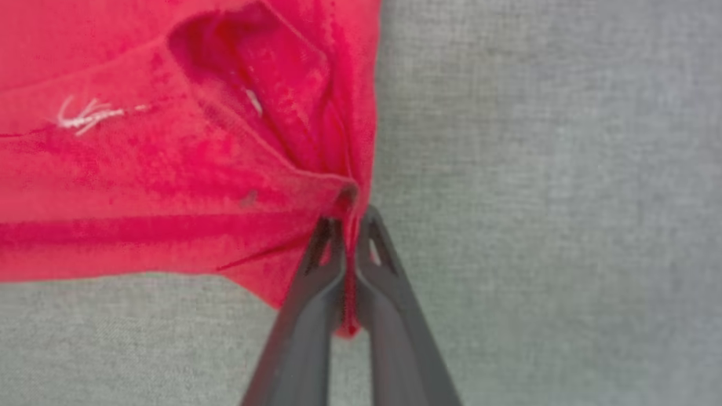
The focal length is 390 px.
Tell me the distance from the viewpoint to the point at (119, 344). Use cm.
Around 13.6 cm.

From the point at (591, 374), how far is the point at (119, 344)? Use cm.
Around 16.9 cm.

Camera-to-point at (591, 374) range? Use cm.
Around 13.9 cm.

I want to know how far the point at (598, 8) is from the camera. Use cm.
Around 11.9 cm.

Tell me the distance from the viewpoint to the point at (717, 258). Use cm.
Around 13.2 cm.

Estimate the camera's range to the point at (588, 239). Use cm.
Around 13.0 cm.

